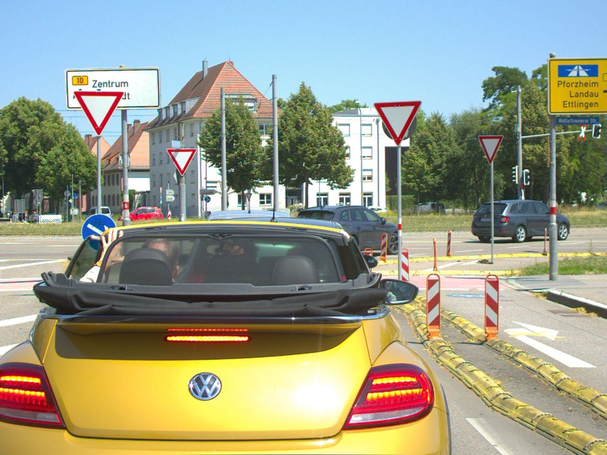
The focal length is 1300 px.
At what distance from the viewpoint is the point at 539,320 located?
58.6 ft

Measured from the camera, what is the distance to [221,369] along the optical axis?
14.7ft

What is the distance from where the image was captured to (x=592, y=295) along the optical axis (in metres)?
20.7

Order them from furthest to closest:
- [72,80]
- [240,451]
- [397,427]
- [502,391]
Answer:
[72,80], [502,391], [397,427], [240,451]

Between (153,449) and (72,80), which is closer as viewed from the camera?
(153,449)

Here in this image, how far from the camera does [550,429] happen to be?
28.9 feet

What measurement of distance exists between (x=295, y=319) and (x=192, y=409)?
1.89 feet

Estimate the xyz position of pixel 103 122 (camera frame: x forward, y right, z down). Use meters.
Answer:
(21.32, -3.28, -1.72)

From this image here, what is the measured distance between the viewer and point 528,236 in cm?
4376

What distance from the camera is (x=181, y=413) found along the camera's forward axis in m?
4.37

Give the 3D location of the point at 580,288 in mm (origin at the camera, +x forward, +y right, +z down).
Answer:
(23611, 5014, 1101)

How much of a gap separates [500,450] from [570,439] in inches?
18.6

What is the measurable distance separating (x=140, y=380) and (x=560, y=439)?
4.72 m

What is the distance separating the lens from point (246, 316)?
4800mm

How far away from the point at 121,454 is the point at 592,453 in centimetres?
439

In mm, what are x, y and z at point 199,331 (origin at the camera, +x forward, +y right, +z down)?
(4731, -379, 376)

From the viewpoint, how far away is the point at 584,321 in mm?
17733

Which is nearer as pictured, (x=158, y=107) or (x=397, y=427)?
(x=397, y=427)

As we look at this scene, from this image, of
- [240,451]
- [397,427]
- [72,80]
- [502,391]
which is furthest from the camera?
[72,80]

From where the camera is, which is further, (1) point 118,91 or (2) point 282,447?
(1) point 118,91

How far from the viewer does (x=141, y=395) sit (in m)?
4.40

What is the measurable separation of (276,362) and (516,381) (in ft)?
24.3

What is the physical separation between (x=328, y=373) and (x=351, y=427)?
0.22 metres
